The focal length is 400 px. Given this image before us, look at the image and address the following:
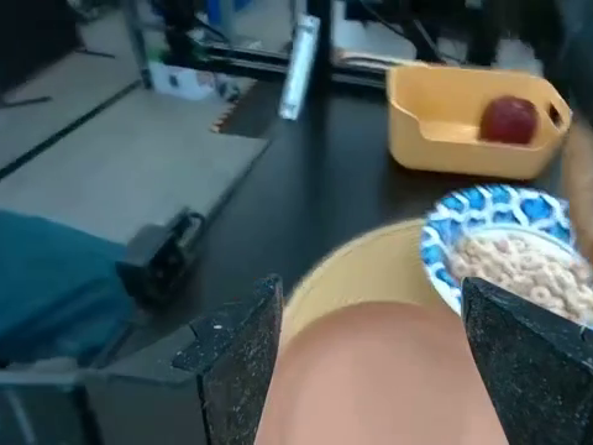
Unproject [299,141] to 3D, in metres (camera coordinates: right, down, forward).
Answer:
(0.005, -0.106, 0.528)

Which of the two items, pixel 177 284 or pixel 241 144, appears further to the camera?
pixel 241 144

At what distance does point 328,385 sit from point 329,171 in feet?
0.877

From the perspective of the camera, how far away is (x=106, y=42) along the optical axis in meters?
3.207

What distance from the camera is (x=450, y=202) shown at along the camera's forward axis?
356 mm

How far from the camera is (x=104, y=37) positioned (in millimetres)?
3294

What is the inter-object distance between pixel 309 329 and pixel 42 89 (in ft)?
9.665

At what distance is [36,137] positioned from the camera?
2.215 m

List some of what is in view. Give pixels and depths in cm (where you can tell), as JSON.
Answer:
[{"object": "yellow tray", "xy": [433, 136]}, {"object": "dark red apple", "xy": [508, 120], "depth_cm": 42.4}]

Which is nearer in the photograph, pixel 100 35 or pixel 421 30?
pixel 421 30

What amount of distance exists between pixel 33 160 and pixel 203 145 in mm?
794

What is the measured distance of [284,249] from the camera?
38.5 centimetres

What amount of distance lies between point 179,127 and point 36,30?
4.315 feet

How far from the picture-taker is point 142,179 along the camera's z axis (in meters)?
1.926

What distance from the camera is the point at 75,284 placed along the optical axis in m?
0.595

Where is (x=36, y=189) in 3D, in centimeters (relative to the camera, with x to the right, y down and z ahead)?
(-114.6, -14.5, 189.3)

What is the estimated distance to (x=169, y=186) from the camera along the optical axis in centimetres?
188.9

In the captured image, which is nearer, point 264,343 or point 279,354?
point 264,343
